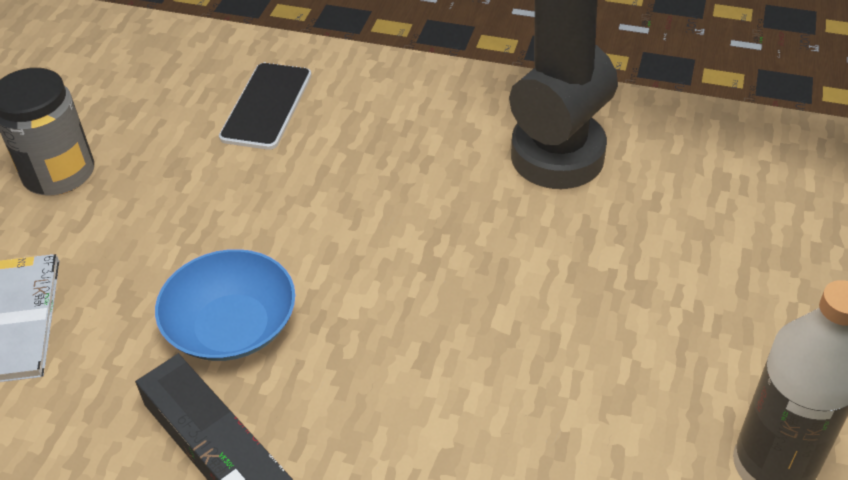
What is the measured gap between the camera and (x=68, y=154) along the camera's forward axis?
1081mm

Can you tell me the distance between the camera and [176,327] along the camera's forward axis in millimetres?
967

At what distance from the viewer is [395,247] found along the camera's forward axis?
1.050 meters

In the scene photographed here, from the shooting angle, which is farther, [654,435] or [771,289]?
[771,289]

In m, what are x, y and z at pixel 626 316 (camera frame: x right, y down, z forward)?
(0.193, 0.073, 0.982)

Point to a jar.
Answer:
(43, 132)

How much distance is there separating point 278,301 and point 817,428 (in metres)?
0.492

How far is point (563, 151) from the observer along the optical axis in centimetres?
108.4

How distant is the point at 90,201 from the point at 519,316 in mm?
480

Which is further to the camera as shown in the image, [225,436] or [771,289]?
[771,289]

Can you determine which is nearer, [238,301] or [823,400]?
[823,400]

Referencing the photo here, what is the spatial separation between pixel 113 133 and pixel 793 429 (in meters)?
0.798

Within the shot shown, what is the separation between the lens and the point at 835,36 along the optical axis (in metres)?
2.477

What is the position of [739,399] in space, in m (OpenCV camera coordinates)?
(0.280, 0.142, 0.915)

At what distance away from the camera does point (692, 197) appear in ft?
3.568

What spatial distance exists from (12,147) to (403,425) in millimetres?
507

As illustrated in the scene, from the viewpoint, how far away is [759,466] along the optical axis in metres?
0.831

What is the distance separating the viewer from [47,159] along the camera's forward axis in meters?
1.070
